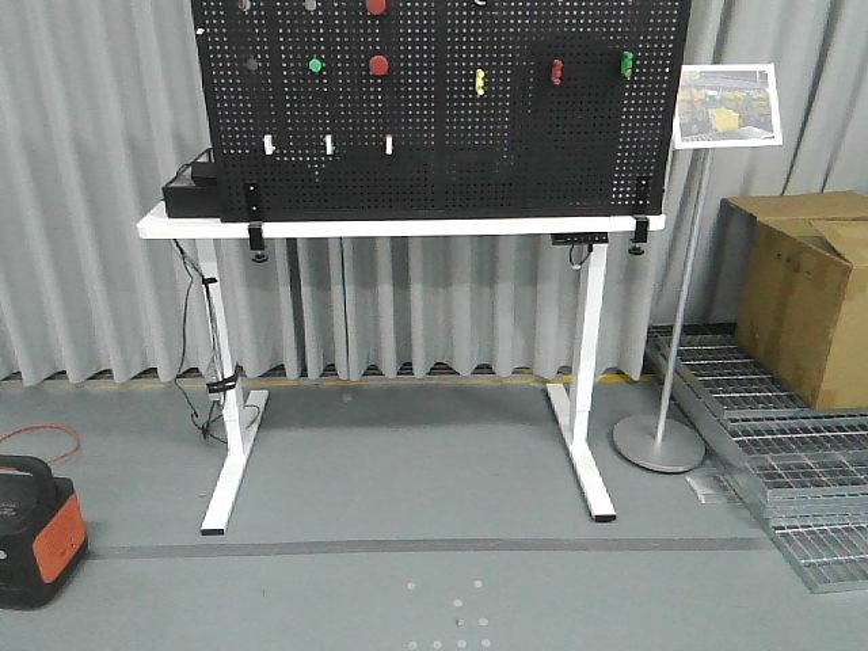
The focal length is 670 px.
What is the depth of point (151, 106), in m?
2.103
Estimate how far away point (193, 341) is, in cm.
240.8
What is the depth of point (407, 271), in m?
2.324
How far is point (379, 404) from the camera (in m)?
2.389
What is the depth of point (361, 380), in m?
2.403
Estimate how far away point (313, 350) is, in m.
2.366
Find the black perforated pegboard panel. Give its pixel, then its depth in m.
(338, 109), 1.371 m
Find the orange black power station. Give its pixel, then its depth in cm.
(50, 539), 154.4 cm
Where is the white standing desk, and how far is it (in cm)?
(578, 408), 204.4 cm
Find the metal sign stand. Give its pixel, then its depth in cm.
(716, 106), 166.2 cm
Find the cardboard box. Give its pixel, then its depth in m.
(791, 273), 1.952 m
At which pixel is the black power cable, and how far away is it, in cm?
(224, 381), 193.2 cm
